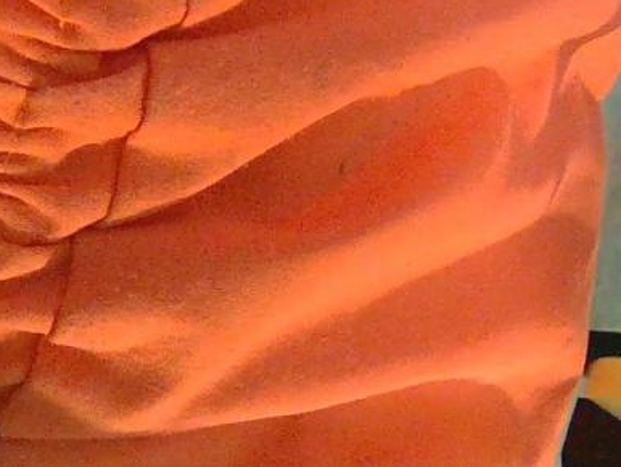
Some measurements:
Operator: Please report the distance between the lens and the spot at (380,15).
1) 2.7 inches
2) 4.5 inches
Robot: 2) 4.5 inches
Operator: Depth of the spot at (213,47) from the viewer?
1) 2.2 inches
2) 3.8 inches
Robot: 2) 3.8 inches
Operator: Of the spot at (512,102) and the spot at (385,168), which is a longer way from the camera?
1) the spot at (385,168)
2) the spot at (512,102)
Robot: 2) the spot at (512,102)
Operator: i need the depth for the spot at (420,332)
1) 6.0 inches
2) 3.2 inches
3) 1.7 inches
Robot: 1) 6.0 inches
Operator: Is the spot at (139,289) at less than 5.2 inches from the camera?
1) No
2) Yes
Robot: 2) Yes
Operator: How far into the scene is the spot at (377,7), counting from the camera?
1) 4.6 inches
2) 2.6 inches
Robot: 1) 4.6 inches
